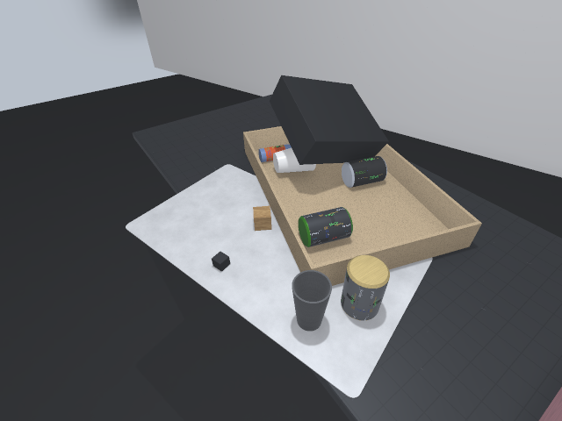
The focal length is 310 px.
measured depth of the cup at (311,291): 0.58 m
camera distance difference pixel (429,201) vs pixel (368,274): 0.28 m
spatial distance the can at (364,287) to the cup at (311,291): 0.10 m
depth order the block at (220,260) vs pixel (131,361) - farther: pixel (131,361)
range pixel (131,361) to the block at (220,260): 1.16 m
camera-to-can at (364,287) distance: 0.53 m
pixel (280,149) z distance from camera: 1.01 m
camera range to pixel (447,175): 2.60 m
